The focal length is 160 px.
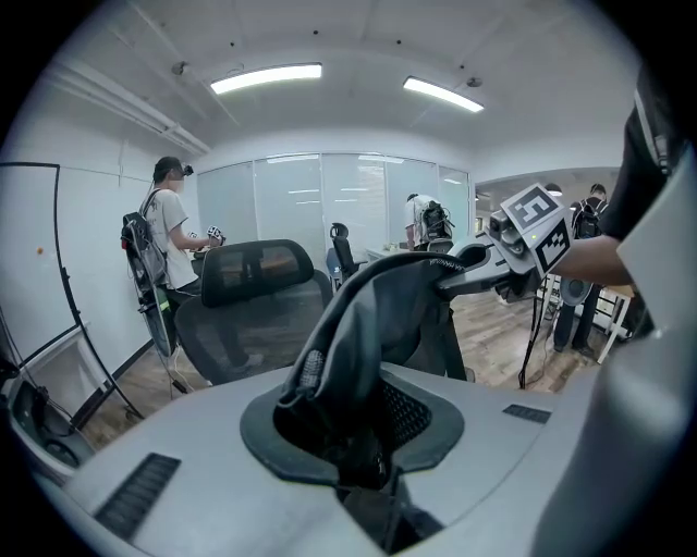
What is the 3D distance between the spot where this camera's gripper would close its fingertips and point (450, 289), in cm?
15.1

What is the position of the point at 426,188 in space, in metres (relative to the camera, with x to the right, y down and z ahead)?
(1.481, -1.731, 2.756)

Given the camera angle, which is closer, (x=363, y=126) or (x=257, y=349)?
(x=257, y=349)

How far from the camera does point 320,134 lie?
2.219m

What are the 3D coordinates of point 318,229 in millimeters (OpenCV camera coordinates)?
(-511, -836, 2664)

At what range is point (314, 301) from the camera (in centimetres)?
59.6

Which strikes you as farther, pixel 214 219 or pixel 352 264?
pixel 214 219

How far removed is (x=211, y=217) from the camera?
7.409 ft

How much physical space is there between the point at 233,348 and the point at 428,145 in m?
4.009

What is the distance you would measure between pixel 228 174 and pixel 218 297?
3.040 meters

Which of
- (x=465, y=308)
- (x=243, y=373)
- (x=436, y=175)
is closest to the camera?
(x=243, y=373)

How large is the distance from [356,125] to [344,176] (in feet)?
3.307

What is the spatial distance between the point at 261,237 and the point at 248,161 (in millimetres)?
1343

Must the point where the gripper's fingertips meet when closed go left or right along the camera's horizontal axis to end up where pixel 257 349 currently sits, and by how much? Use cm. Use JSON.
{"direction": "left", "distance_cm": 27.4}

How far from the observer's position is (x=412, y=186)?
2710 mm

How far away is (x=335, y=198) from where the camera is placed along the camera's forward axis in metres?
2.578

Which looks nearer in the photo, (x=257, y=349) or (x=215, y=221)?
(x=257, y=349)

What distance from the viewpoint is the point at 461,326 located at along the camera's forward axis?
167.3 cm

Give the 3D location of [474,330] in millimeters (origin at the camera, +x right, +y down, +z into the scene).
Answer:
(1428, 589, 1568)

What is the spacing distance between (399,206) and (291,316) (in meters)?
2.887

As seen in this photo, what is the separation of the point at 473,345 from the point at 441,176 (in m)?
3.170

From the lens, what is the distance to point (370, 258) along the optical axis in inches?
113.76

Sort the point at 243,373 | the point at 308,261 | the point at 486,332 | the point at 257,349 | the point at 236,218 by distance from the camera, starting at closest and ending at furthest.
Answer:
the point at 243,373 < the point at 257,349 < the point at 308,261 < the point at 486,332 < the point at 236,218

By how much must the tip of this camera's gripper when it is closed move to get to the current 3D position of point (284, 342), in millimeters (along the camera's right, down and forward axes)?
(-210, 147, 370)

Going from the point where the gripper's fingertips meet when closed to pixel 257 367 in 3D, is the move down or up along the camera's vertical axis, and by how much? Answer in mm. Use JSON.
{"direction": "down", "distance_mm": 200}

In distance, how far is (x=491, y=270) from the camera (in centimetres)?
15.8

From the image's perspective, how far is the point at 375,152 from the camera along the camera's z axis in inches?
96.19
